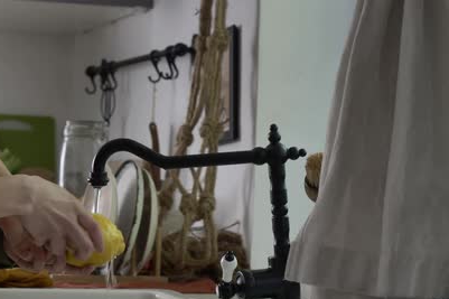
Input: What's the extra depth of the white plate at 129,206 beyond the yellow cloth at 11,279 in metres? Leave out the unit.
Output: 0.42
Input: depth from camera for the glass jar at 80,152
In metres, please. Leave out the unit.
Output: 3.61
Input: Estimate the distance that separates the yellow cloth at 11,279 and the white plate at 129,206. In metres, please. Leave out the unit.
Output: 0.49
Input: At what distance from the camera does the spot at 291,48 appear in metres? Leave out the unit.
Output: 2.99
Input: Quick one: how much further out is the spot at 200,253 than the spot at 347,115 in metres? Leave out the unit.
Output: 1.30
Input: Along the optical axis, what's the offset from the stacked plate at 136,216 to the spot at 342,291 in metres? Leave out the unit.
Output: -1.14
